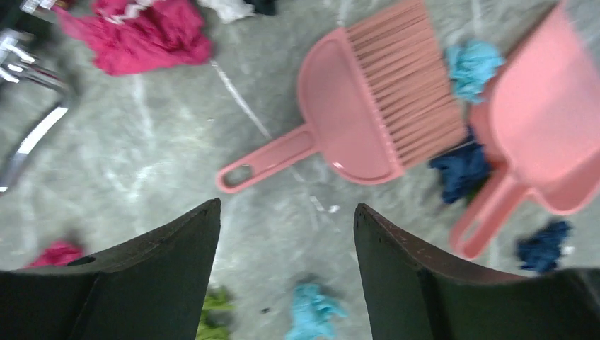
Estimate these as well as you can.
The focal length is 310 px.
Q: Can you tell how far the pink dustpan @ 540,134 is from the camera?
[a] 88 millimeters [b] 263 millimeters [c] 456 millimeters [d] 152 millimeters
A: [b] 263 millimeters
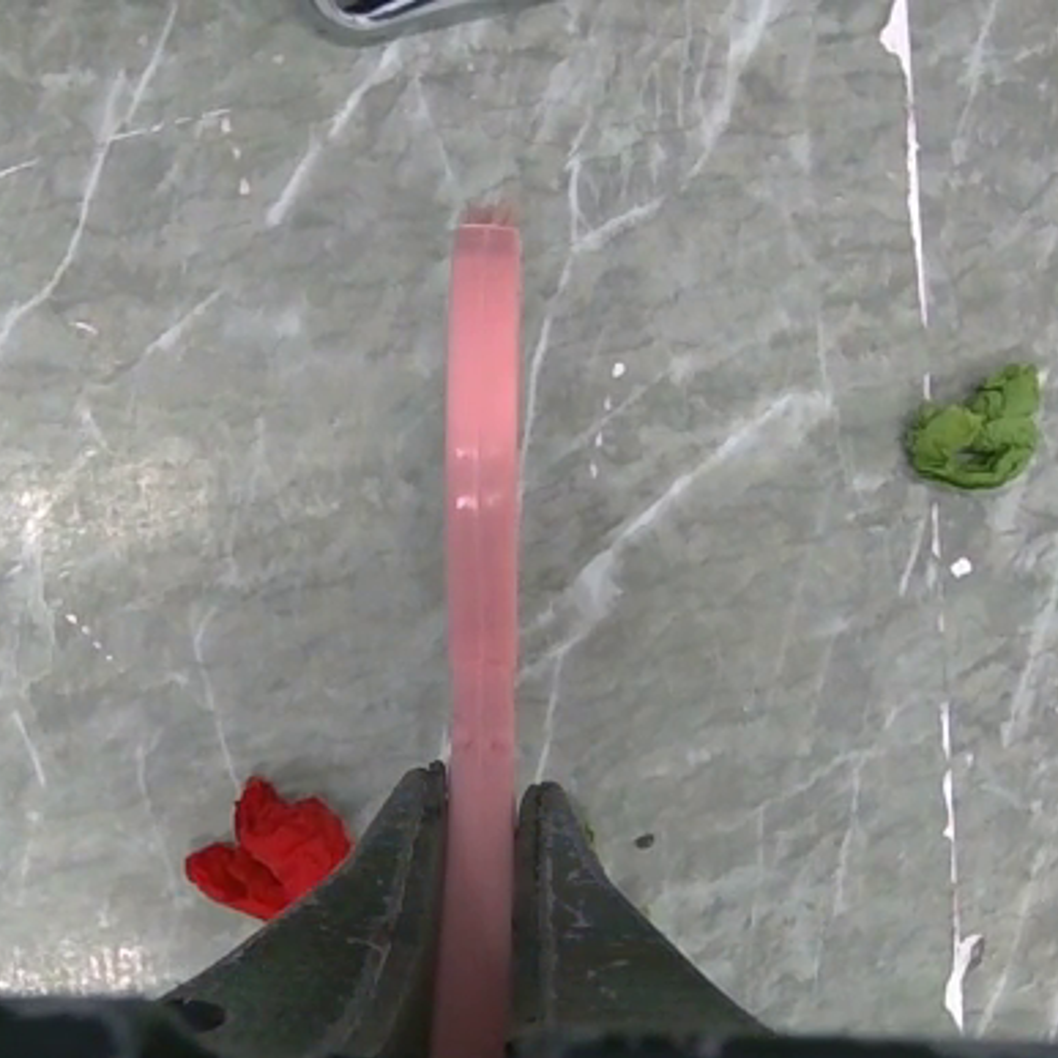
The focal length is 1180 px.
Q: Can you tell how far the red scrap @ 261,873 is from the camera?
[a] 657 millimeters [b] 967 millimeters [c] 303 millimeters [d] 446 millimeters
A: [c] 303 millimeters
